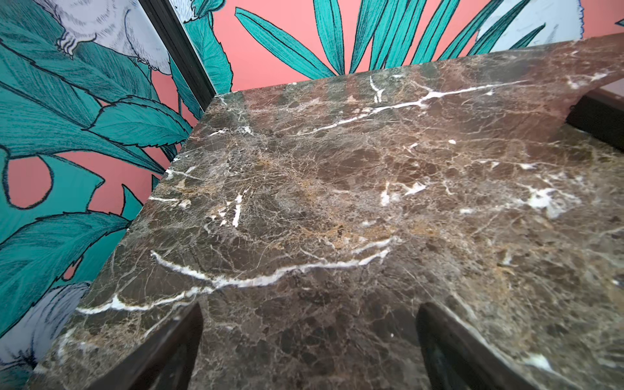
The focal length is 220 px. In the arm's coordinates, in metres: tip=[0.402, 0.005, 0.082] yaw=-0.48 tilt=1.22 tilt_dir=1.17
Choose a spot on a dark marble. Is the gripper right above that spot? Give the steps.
Dark marble: at (352, 198)
Going straight down, the gripper lands at: (328, 344)
Error right in the image ≈ 0.031 m
Error up in the image ≈ 0.112 m
Image right, in the arm's axes = (cos(yaw), sin(yaw)) = (cos(-0.48), sin(-0.48)) = (0.887, -0.462)
Image up, in the arm's axes = (-sin(yaw), cos(yaw)) = (0.462, 0.887)
Move = error right × image right + error up × image up = 0.031 × (0.887, -0.462) + 0.112 × (0.462, 0.887) = (0.079, 0.085) m
Goal = tip + move = (0.402, 0.005) + (0.079, 0.085) = (0.481, 0.090) m
Length of the move = √(0.079² + 0.085²) = 0.116 m
Lined up (within 0.02 m)? 0.116 ≥ 0.02, so no
